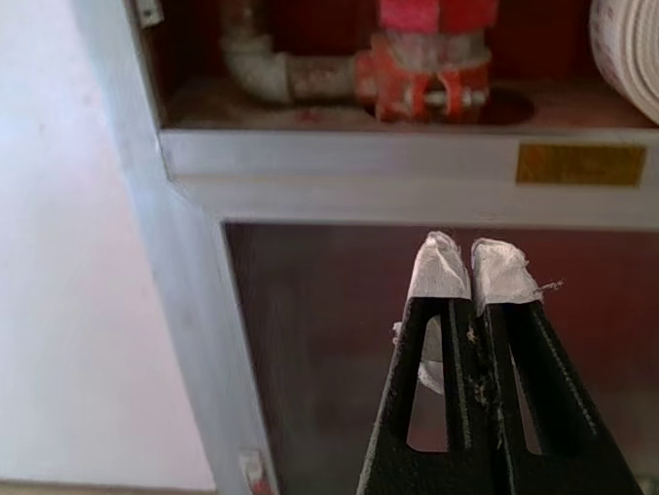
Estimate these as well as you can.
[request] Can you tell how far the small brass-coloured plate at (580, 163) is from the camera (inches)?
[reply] I'd say 17.5 in.
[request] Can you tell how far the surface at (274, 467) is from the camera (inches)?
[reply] I'd say 27.5 in.
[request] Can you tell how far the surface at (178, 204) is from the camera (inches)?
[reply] I'd say 20.8 in.
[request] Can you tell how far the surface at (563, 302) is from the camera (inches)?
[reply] I'd say 20.4 in.
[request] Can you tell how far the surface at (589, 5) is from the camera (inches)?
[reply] I'd say 21.2 in.
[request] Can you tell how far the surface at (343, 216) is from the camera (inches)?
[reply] I'd say 19.8 in.
